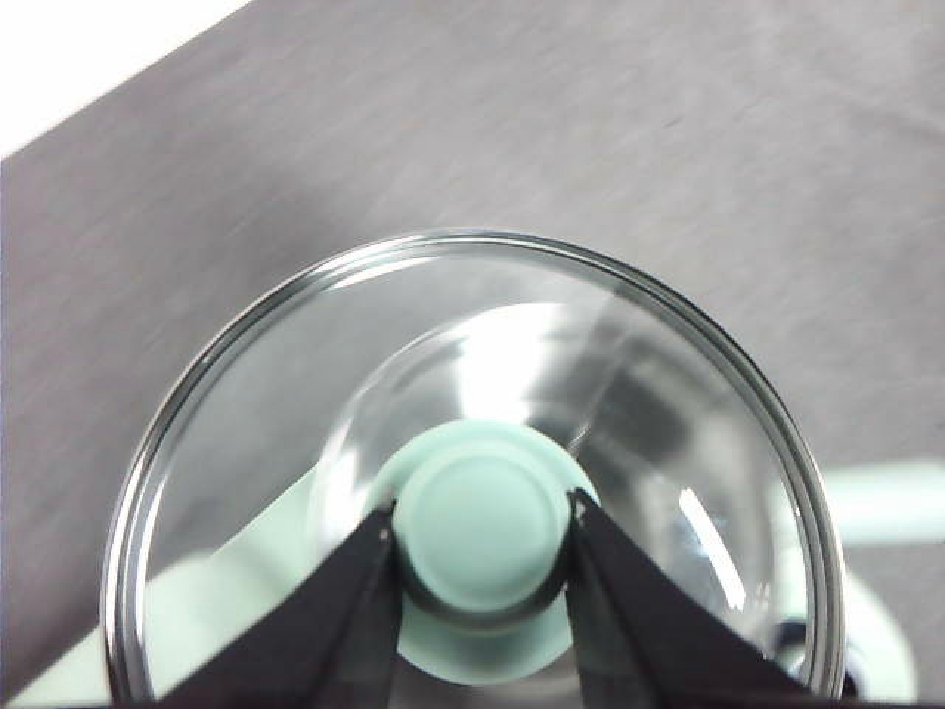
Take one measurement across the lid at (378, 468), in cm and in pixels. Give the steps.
Physical span ≈ 15.8 cm
Opposite edges: (132, 468), (815, 468)
Span in pixels = 815 − 132 = 683 px
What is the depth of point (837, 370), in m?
0.397
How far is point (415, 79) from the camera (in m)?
0.470
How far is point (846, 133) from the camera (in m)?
0.461
